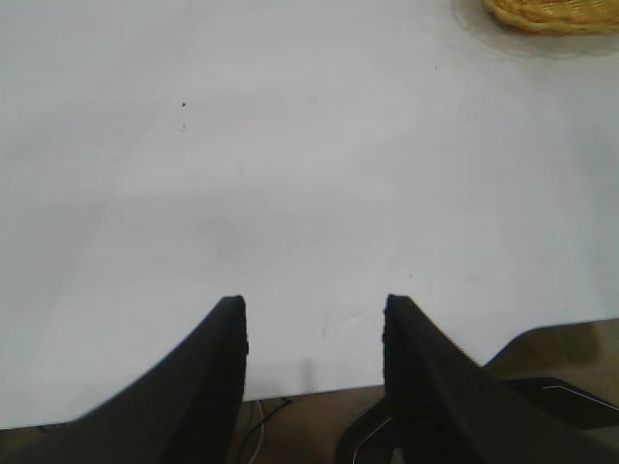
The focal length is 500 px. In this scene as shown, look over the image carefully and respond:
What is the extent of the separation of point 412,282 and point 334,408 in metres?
0.093

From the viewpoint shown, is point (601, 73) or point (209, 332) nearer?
point (209, 332)

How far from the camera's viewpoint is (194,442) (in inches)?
2.98

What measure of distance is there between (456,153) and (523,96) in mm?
72

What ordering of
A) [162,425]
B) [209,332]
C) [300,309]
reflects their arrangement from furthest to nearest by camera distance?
[300,309] → [209,332] → [162,425]

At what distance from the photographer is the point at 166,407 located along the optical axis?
0.074m

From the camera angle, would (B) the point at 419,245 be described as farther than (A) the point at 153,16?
No

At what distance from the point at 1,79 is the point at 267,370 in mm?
291

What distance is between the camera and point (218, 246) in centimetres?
33.0

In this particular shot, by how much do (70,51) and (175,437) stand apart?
1.281ft

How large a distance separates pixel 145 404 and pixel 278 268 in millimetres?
250

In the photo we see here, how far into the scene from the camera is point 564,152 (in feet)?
1.163

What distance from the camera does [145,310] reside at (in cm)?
31.5

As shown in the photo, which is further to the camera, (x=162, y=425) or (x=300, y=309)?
(x=300, y=309)

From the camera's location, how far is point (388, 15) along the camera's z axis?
0.396m

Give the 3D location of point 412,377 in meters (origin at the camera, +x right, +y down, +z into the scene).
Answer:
(0.019, 0.030, 0.096)

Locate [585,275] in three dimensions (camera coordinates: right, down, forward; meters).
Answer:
(0.174, 0.037, 0.324)

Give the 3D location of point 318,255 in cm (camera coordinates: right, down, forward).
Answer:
(0.2, 2.4, 32.8)

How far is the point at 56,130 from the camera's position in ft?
1.179

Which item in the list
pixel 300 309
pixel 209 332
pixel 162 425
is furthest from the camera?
pixel 300 309

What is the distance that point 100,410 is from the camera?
7.4 centimetres

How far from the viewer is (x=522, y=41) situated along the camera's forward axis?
38.7 cm

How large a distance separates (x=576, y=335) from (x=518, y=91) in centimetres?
17.7
